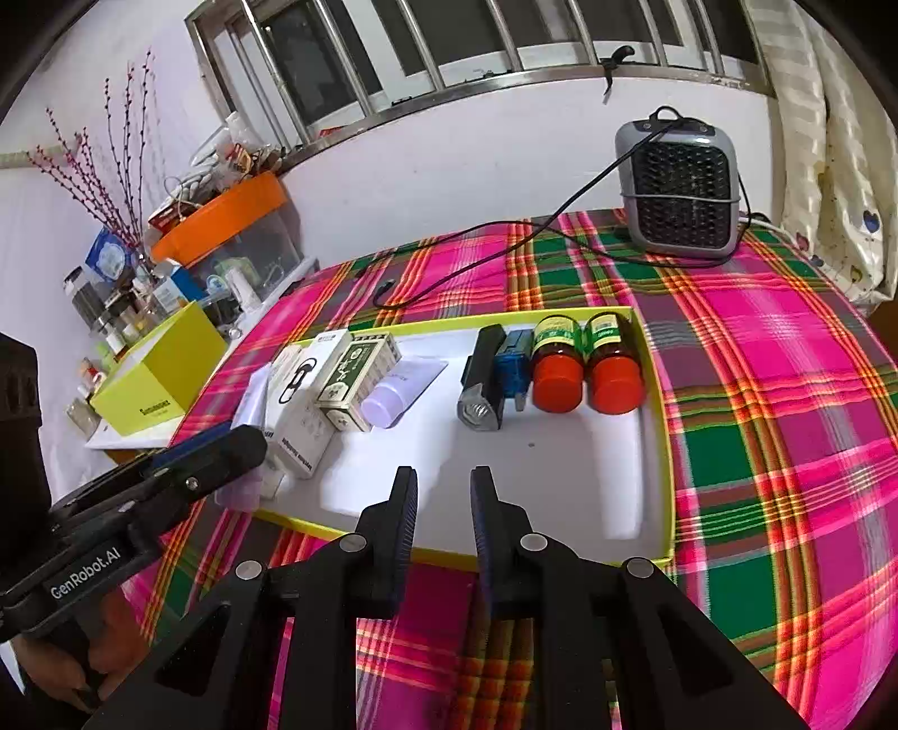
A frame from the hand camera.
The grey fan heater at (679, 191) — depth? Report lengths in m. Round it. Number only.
0.22
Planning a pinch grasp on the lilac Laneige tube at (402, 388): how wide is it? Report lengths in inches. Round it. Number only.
1
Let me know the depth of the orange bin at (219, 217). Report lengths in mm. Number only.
431
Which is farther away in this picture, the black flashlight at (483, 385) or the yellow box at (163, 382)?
yellow box
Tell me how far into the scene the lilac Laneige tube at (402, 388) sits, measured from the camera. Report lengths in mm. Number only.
214
